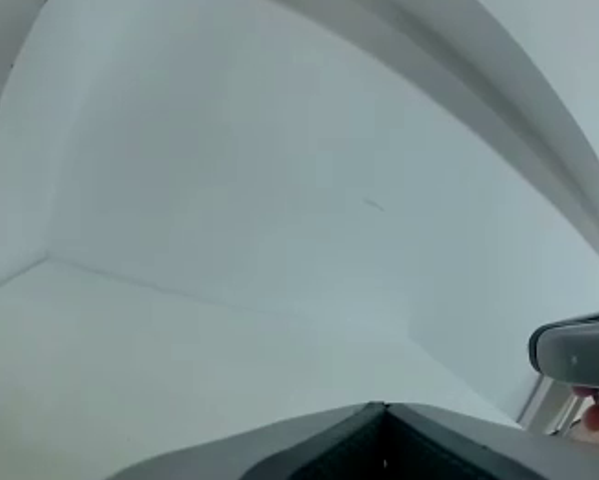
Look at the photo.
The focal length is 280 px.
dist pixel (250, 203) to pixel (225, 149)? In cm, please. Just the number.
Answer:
10.5
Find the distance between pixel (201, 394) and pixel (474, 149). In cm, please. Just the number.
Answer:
76.9
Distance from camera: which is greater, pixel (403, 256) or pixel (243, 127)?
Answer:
pixel (403, 256)
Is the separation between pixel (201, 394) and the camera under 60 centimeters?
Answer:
Yes.
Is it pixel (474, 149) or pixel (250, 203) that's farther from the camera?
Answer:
pixel (474, 149)
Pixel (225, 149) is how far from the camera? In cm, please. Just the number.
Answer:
50.2
